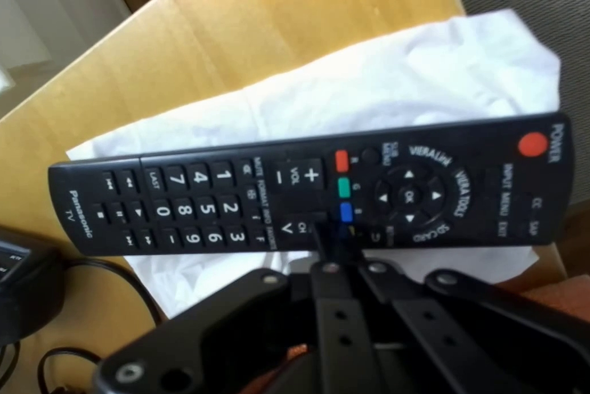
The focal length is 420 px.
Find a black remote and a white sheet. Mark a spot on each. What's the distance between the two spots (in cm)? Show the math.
Black remote: pixel (309, 189), depth ≈ 16.6 cm
White sheet: pixel (339, 100), depth ≈ 16.7 cm
Offset in the image plane ≈ 3.7 cm
Depth offset = 16.7 - 16.6 = 0.1 cm
Straight-line distance = √(offset in the image plane² + depth offset²) = √(3.7² + 0.1²) = 3.7 cm
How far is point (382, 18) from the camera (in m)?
0.153
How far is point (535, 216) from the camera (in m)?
0.147
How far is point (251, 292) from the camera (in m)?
0.113
